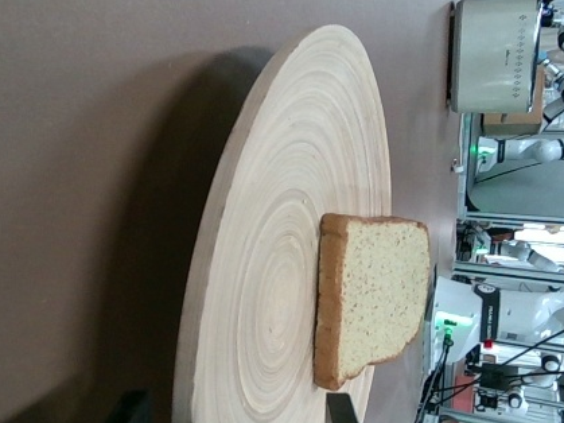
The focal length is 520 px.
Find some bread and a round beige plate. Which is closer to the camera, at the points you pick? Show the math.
Bread: at (376, 260), depth ≈ 36.2 cm
Round beige plate: at (307, 152), depth ≈ 28.8 cm
Comparison: 28.8 < 36.2
Answer: round beige plate
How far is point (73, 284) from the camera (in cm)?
16.4
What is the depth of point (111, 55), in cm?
17.2
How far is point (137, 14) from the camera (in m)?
0.18
